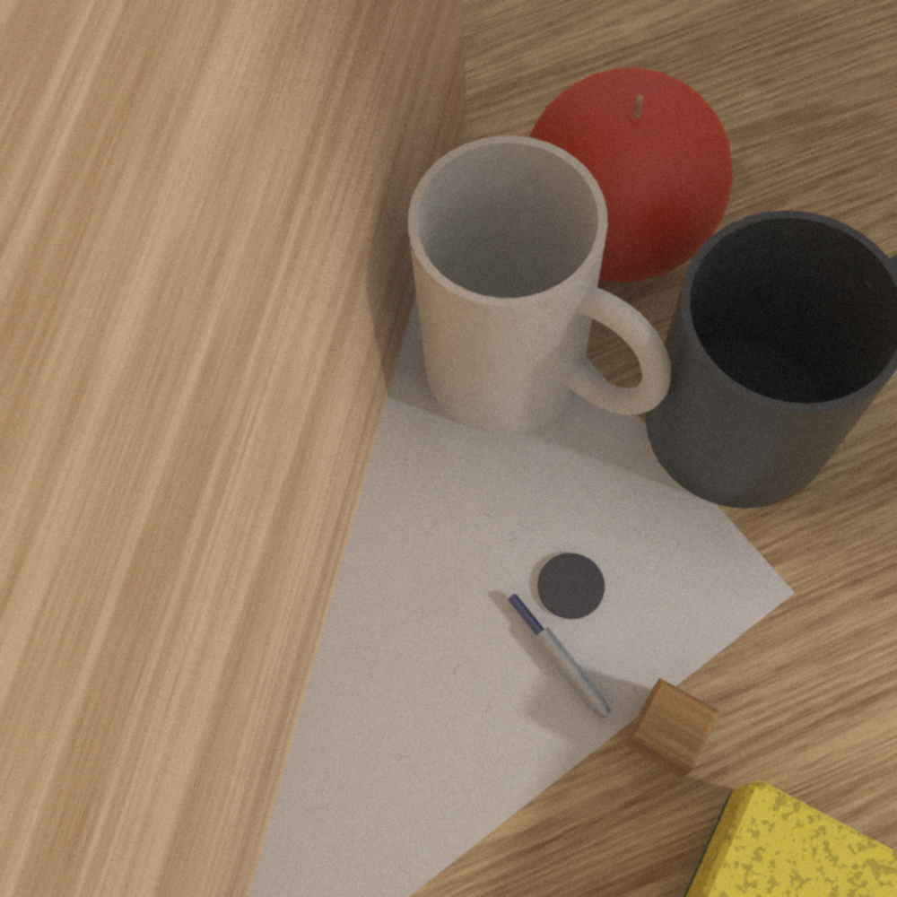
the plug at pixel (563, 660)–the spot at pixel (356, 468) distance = 10.6 cm.
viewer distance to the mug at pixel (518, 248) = 45.1 cm.
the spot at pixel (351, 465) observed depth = 42.8 cm.
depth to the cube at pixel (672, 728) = 39.9 cm.
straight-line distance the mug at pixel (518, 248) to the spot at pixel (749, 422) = 12.3 cm.
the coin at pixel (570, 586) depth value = 44.1 cm.
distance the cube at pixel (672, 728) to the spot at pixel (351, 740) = 11.6 cm.
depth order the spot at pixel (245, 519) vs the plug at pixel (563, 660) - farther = The plug at pixel (563, 660).
